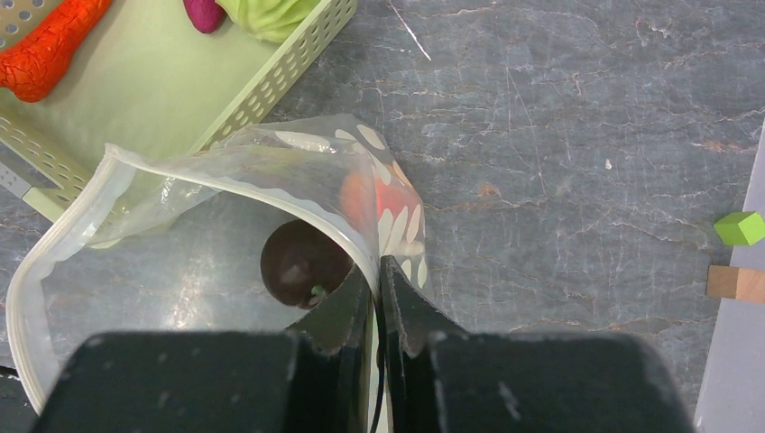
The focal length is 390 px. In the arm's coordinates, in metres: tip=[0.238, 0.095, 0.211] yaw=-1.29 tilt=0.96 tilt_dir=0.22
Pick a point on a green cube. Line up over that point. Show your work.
Green cube: at (740, 227)
Going straight down, the gripper lands at: (359, 252)
Gap right in the image ~ 0.354 m
Gap up in the image ~ 0.022 m
Image right, in the arm's axes = (cos(yaw), sin(yaw)) = (cos(-1.29), sin(-1.29)) = (0.277, -0.961)
Image up, in the arm's axes = (-sin(yaw), cos(yaw)) = (0.961, 0.277)
Move = gap right * image right + gap up * image up = 0.354 * (0.277, -0.961) + 0.022 * (0.961, 0.277) = (0.119, -0.334) m
New position = tip + move = (0.238, 0.095) + (0.119, -0.334) = (0.357, -0.239) m
Distance to move = sqrt(0.119**2 + (-0.334)**2) = 0.355 m
Lined up to begin with (within 0.02 m)? 0.355 >= 0.02, so no
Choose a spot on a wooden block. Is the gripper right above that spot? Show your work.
Wooden block: at (737, 283)
Going straight down, the gripper lands at: (359, 252)
Gap right in the image ~ 0.343 m
Gap up in the image ~ -0.029 m
Image right, in the arm's axes = (cos(yaw), sin(yaw)) = (cos(-1.29), sin(-1.29)) = (0.277, -0.961)
Image up, in the arm's axes = (-sin(yaw), cos(yaw)) = (0.961, 0.277)
Move = gap right * image right + gap up * image up = 0.343 * (0.277, -0.961) + (-0.029) * (0.961, 0.277) = (0.067, -0.338) m
New position = tip + move = (0.238, 0.095) + (0.067, -0.338) = (0.305, -0.243) m
Distance to move = sqrt(0.067**2 + (-0.338)**2) = 0.345 m
Lined up (within 0.02 m)? 0.345 >= 0.02, so no
